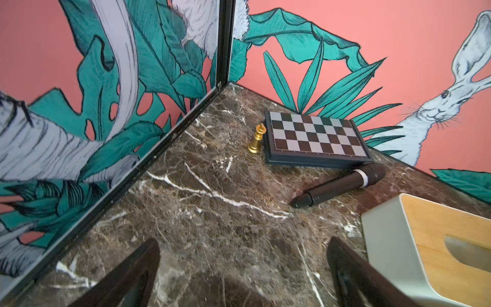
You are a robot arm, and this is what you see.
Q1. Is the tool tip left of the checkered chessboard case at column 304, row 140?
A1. Yes

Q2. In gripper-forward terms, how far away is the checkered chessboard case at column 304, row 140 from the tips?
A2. 302 millimetres

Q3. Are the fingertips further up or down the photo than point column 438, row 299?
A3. Up

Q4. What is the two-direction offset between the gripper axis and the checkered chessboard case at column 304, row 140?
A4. Right by 147 millimetres, then down by 75 millimetres

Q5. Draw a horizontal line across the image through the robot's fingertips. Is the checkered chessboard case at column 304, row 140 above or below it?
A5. Above

